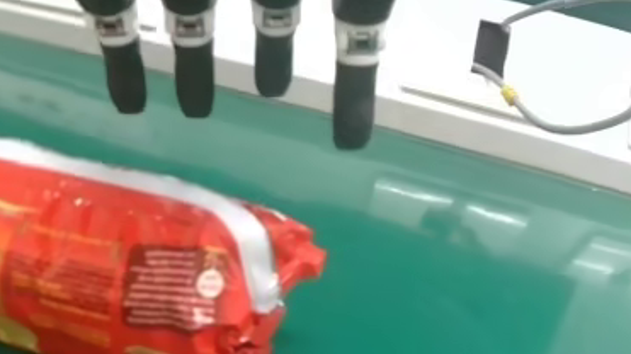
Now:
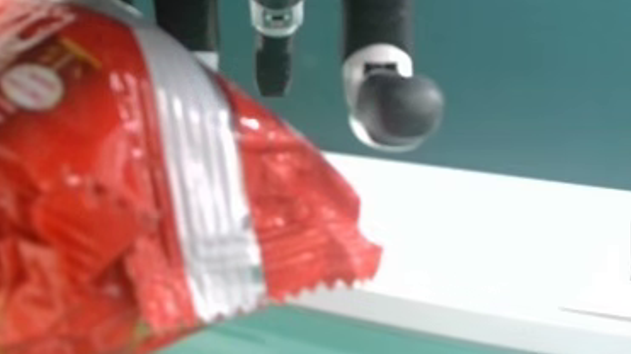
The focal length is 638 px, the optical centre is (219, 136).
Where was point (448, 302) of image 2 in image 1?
[301, 76]
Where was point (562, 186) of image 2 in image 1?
out of view
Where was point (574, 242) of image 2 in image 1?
[423, 32]
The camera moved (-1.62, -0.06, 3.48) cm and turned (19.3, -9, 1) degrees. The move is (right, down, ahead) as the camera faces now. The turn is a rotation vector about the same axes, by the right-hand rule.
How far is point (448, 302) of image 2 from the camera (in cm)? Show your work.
Match in image 1: (301, 76)
Lens distortion: too large to triangulate
Depth by eye ≈ 35.6 cm
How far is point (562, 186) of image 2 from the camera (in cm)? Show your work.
Match in image 1: out of view, so can't triangulate
Depth by eye ≈ 40.2 cm
